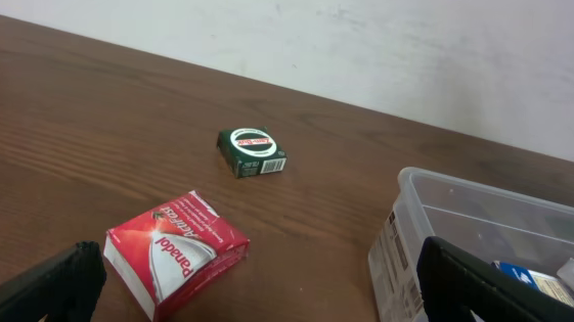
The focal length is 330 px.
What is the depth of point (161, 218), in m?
0.26
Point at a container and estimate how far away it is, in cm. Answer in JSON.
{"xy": [515, 229], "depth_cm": 29.6}
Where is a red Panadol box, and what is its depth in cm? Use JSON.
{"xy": [176, 245], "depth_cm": 24.1}
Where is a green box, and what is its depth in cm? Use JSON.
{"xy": [254, 153], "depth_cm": 37.5}
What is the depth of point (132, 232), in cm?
24.6
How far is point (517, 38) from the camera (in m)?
0.53
